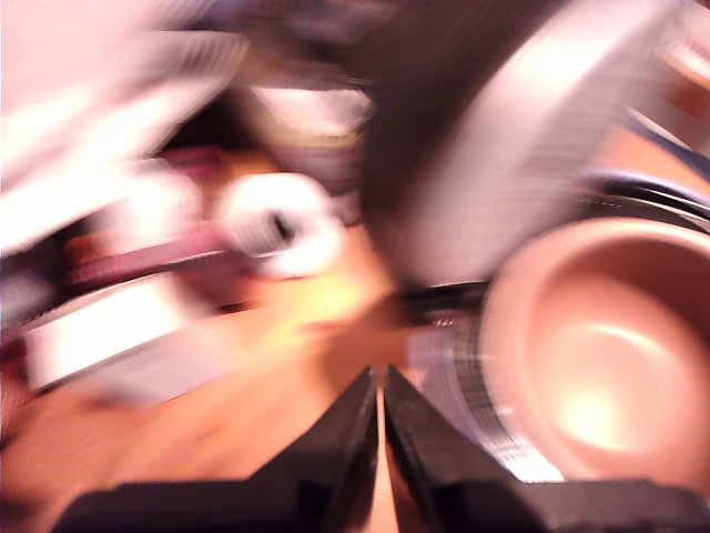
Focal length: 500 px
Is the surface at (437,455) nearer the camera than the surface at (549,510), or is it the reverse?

the surface at (549,510)

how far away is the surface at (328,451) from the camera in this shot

8.8 cm

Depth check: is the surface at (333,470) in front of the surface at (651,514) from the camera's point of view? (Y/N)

N

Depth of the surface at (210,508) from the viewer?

5.5 cm

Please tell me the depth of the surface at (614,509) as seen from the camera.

5.3 cm

